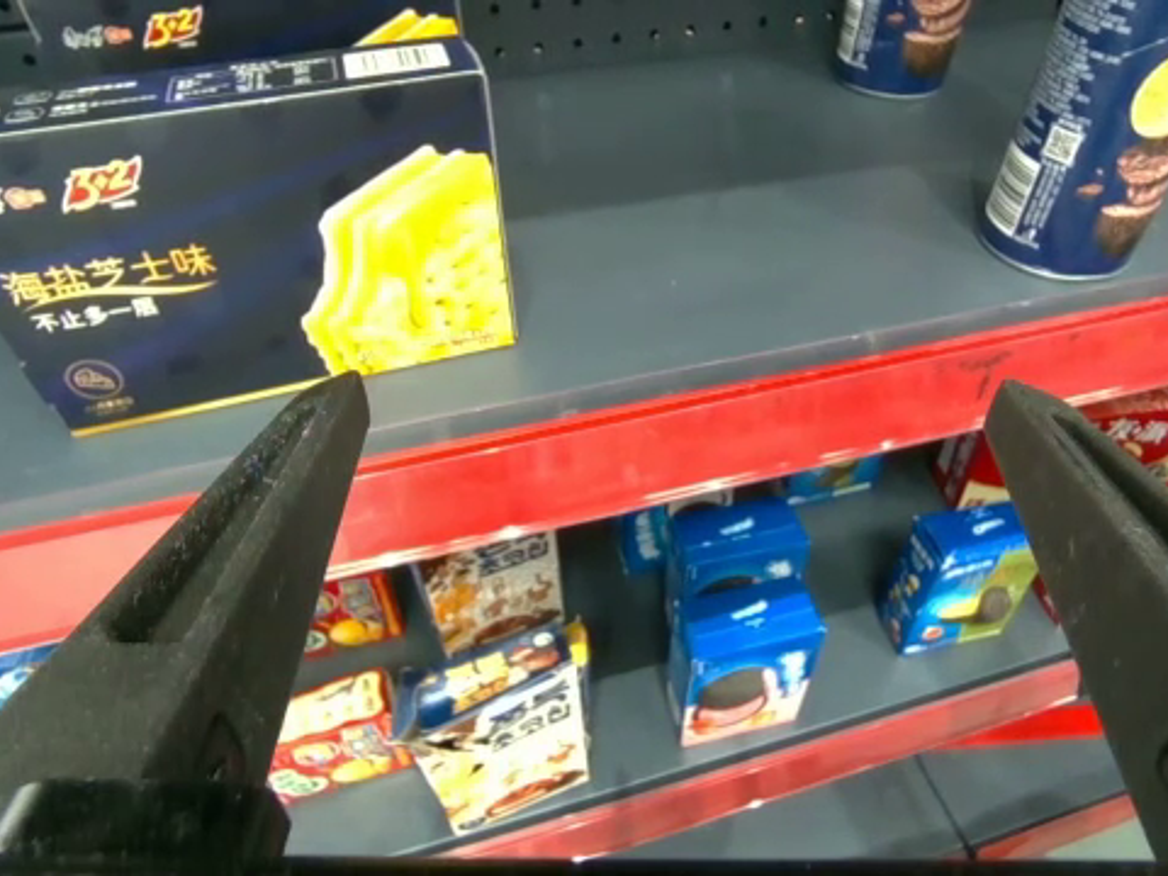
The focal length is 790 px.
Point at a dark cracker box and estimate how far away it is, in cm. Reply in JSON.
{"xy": [203, 232], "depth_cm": 23.7}
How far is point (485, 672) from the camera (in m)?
0.49
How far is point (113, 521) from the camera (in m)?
0.24
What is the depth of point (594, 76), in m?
0.46
